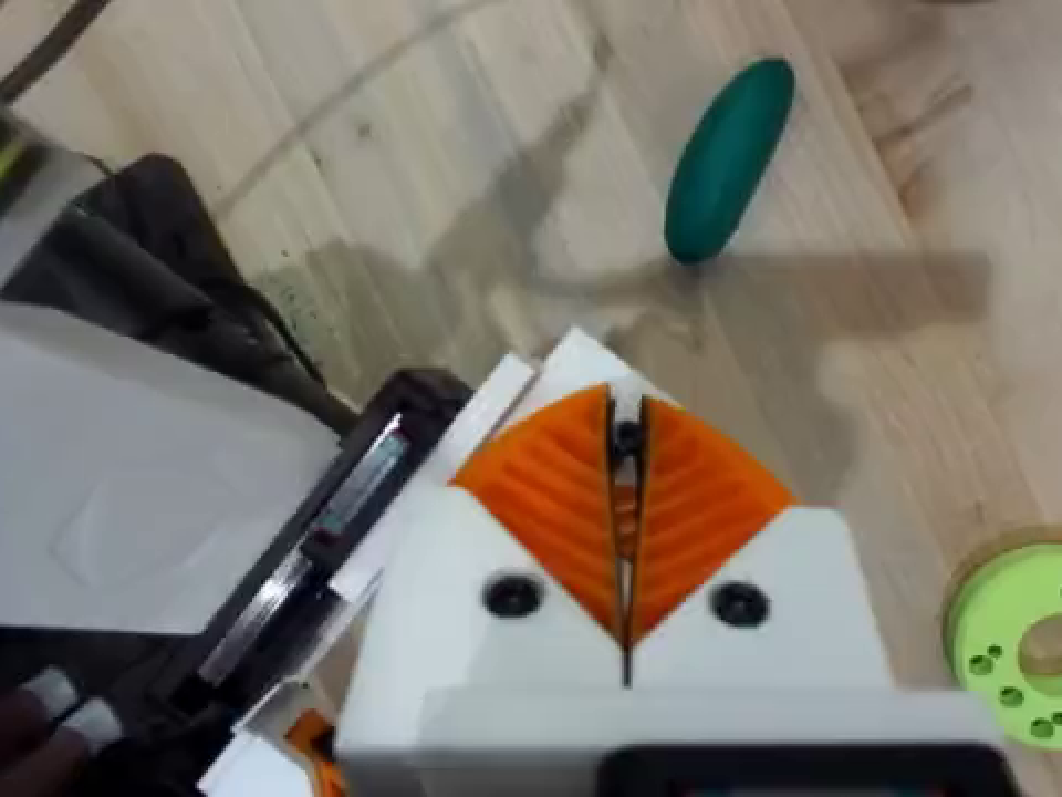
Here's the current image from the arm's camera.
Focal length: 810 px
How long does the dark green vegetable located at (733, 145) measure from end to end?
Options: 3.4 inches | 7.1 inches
3.4 inches
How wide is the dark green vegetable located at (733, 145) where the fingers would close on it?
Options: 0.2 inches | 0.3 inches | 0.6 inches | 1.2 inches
1.2 inches
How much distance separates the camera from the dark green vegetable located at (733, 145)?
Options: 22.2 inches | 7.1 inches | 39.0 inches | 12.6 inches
12.6 inches
